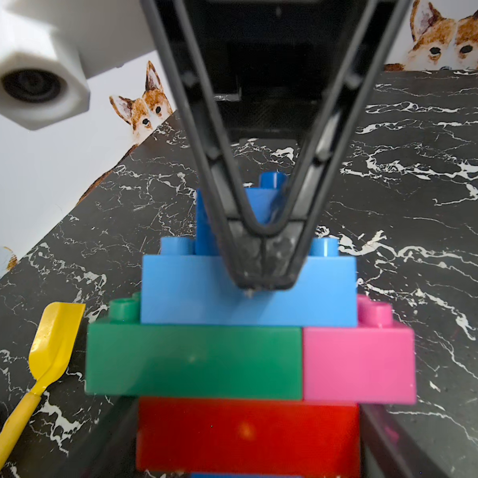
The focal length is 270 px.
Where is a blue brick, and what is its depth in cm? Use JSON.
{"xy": [191, 294], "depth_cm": 7.6}
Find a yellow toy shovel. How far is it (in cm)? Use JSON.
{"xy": [48, 355], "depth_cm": 32.6}
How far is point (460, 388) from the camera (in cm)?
21.6
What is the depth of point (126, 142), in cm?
61.8
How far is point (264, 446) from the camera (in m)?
0.072
